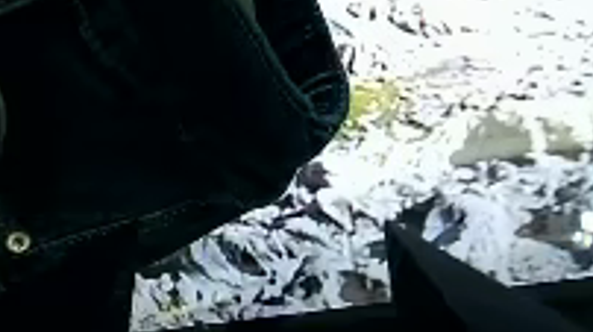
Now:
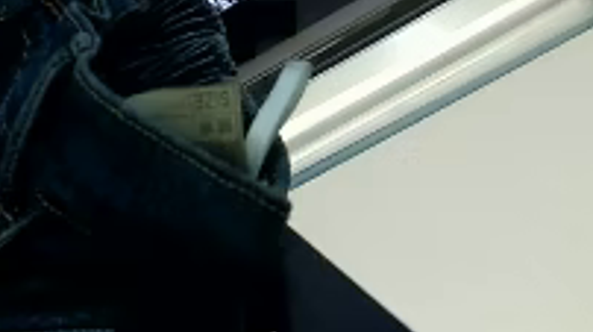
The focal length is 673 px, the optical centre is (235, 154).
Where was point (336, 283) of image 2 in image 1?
on the gripper
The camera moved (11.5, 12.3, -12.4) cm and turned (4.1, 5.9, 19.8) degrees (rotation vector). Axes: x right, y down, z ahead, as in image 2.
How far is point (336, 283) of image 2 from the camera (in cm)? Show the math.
In image 1: it moves with the camera, so can't triangulate
Depth by eye ≈ 12.7 cm
